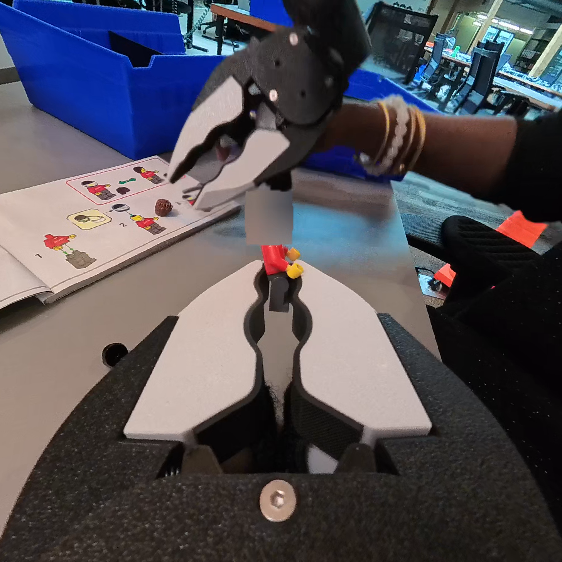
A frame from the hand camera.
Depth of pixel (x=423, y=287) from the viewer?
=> About 1.524 m from the camera.
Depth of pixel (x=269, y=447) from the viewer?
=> About 0.159 m from the camera.
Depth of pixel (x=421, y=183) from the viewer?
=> About 2.650 m from the camera.
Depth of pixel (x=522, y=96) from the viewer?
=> About 3.052 m from the camera.
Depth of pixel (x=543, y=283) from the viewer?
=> About 0.250 m from the camera.
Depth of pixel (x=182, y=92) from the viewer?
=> About 0.346 m from the camera.
